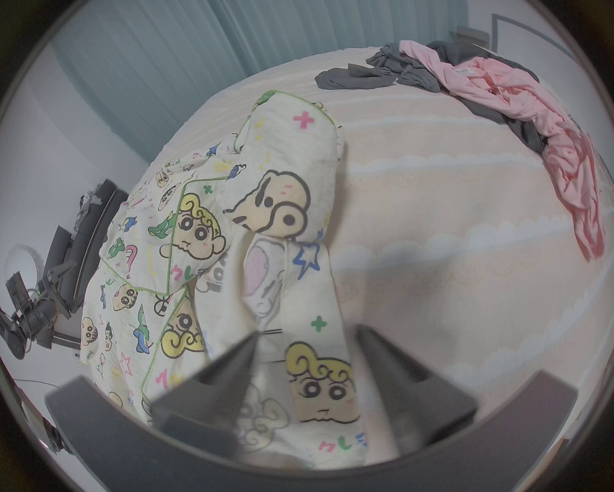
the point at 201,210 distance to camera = 4.2 inches
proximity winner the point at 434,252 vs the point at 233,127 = The point at 434,252
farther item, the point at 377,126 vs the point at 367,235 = The point at 377,126
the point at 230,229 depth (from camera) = 4.7 inches
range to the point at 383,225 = 3.8 inches
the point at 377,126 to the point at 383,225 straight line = 5.0 inches
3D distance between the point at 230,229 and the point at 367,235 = 3.9 inches
